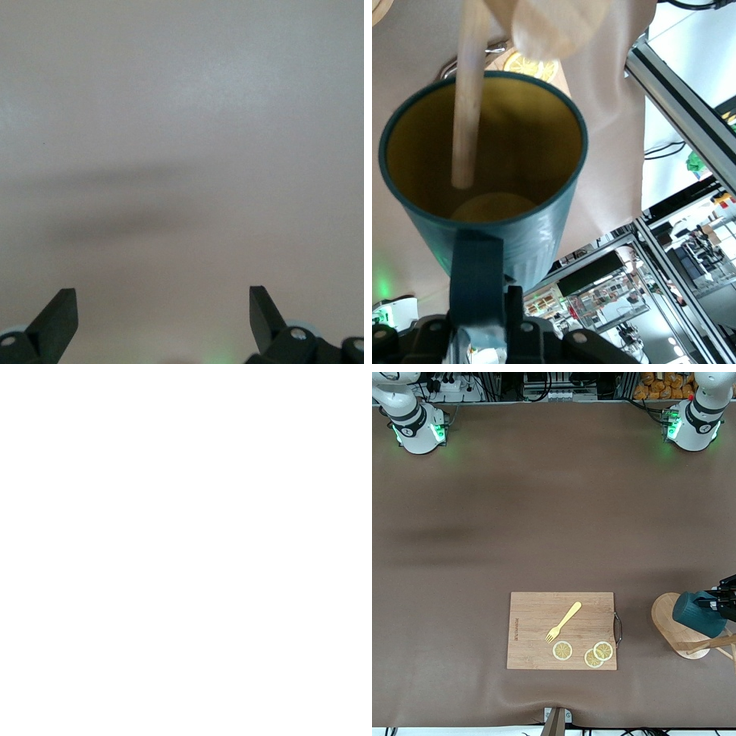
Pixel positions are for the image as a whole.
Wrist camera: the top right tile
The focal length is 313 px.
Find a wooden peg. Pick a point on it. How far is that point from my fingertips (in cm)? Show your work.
Where the fingertips would meet: at (489, 314), depth ~ 16.4 cm
Wooden peg: at (468, 105), depth ~ 12.3 cm
Forward = object depth - fingertip depth = 12.3 - 16.4 = -4.1 cm
Right of the fingertips ~ -0.6 cm
Down from the fingertips ~ -9.8 cm
Distance = sqrt(forward**2 + right**2 + down**2) = sqrt((-4.1)**2 + (-0.6)**2 + (-9.8)**2) = 10.6 cm
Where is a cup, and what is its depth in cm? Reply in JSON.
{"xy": [492, 233], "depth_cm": 10.9}
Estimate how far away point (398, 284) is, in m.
1.021
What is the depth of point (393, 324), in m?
1.082
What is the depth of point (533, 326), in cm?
11.9
